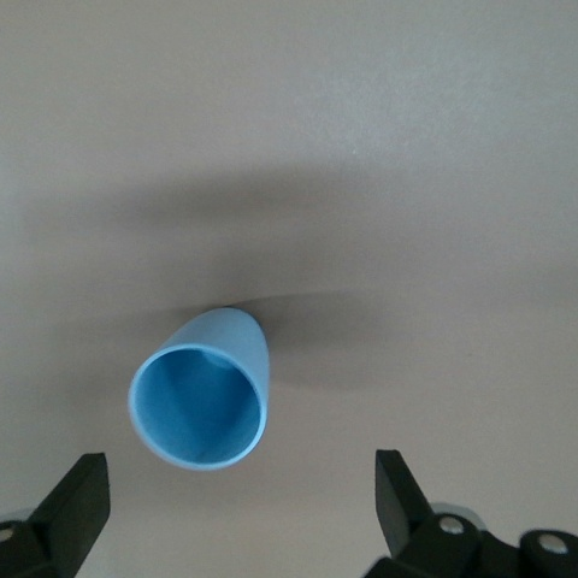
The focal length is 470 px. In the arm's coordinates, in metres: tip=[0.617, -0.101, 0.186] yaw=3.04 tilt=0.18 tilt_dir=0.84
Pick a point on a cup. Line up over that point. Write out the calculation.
Cup: at (199, 394)
Going straight down, the gripper lands at: (284, 301)
Offset right in the image ~ -0.057 m
Offset up in the image ~ -0.058 m
Image right, in the arm's axes = (cos(yaw), sin(yaw)) = (cos(3.04), sin(3.04)) = (-0.995, 0.101)
Image up, in the arm's axes = (-sin(yaw), cos(yaw)) = (-0.101, -0.995)
Move = offset right * image right + offset up * image up = -0.057 * (-0.995, 0.101) + (-0.058) * (-0.101, -0.995) = (0.063, 0.052) m
Goal = tip + move = (0.617, -0.101) + (0.063, 0.052) = (0.680, -0.049) m
Distance to move = sqrt(0.063**2 + 0.052**2) = 0.082 m
Lined up before moving (within 0.02 m)? 0.082 >= 0.02, so no
